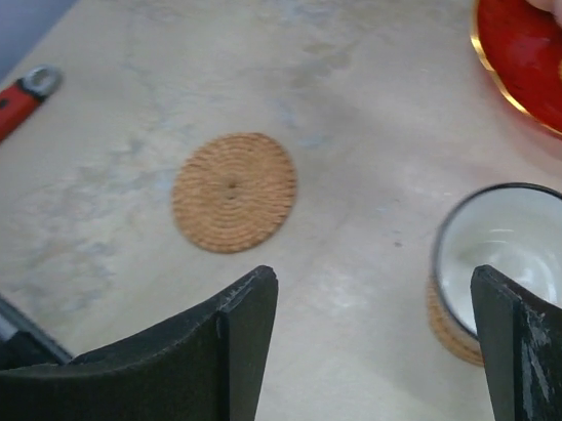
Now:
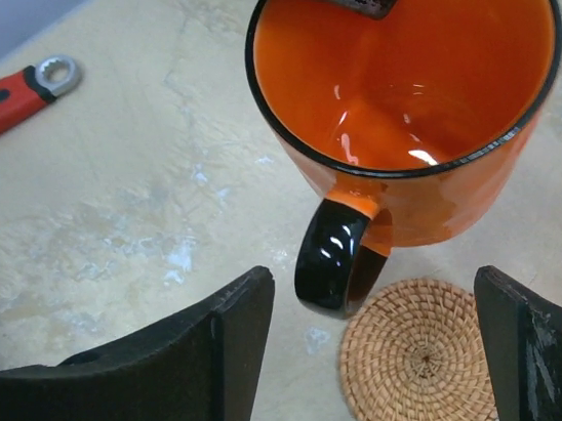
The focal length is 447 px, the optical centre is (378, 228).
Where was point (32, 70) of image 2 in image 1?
[23, 80]
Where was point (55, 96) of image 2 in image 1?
[44, 96]
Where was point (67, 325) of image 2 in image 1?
[86, 254]
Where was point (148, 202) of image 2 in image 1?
[129, 152]
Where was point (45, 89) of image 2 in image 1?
[35, 92]
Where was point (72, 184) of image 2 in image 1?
[69, 155]
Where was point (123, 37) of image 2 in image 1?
[86, 42]
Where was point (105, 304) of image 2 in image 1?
[112, 232]
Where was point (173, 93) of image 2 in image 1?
[133, 71]
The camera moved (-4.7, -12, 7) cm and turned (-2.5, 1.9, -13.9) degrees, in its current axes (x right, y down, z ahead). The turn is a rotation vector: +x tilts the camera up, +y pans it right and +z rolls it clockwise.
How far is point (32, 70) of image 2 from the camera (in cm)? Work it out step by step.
Same point in image 1: (23, 80)
Lens distortion: too large to triangulate
Depth ≈ 33.7 cm
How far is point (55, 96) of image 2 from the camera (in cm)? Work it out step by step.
Same point in image 1: (44, 96)
Lens distortion: too large to triangulate
Depth ≈ 34.0 cm
